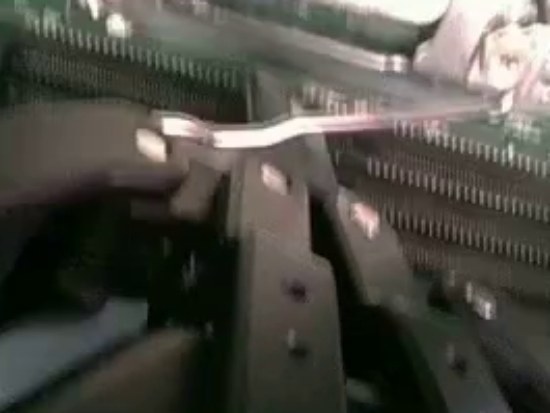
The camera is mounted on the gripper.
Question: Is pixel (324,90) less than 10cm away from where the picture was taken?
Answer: no

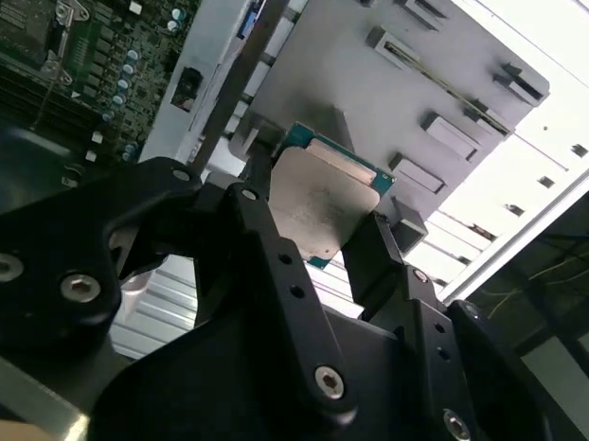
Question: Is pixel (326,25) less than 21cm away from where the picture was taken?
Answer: no

